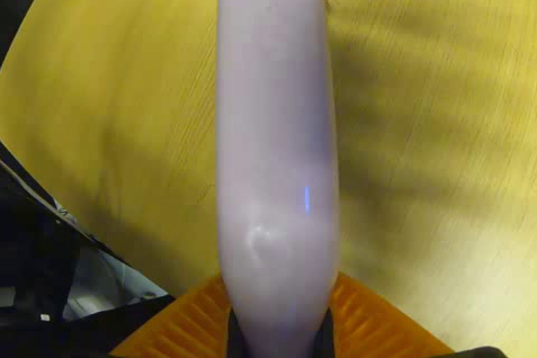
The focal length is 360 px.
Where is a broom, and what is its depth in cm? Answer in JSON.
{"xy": [275, 170], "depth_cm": 8.9}
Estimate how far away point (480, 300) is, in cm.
19.9
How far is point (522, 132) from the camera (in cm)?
20.6
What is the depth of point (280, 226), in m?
0.087
